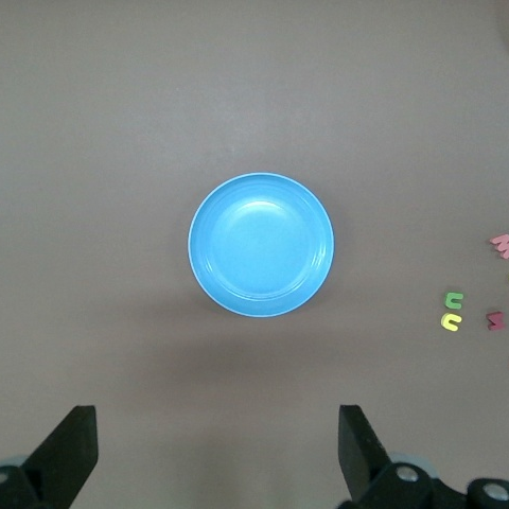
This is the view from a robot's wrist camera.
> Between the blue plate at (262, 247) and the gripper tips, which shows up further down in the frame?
The gripper tips
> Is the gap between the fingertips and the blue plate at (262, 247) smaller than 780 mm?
Yep
